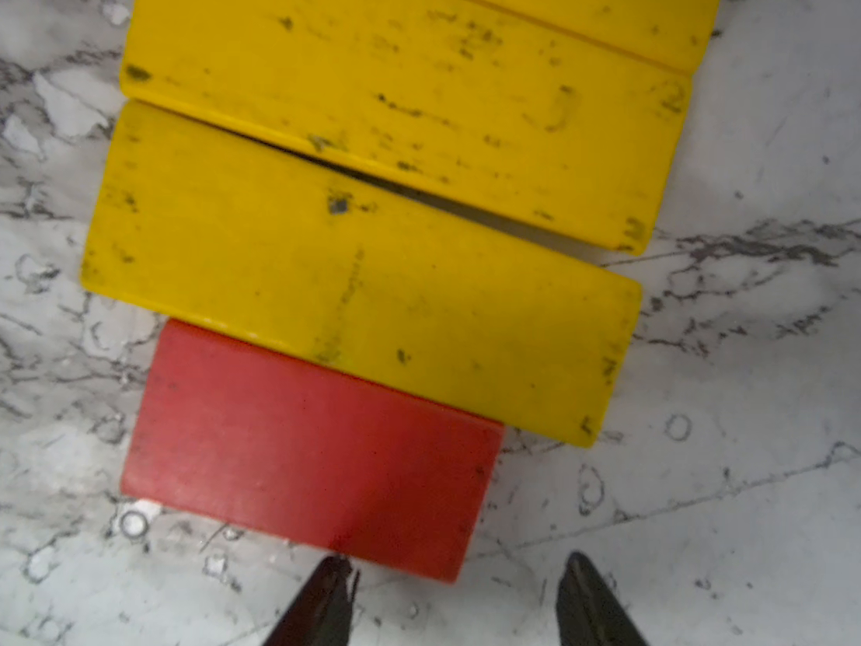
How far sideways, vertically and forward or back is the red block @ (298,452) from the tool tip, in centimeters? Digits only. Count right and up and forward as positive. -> [-2.8, +2.7, +0.5]
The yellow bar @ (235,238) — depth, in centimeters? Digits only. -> 8.5
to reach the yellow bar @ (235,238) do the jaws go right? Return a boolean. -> false
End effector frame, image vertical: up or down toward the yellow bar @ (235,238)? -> up
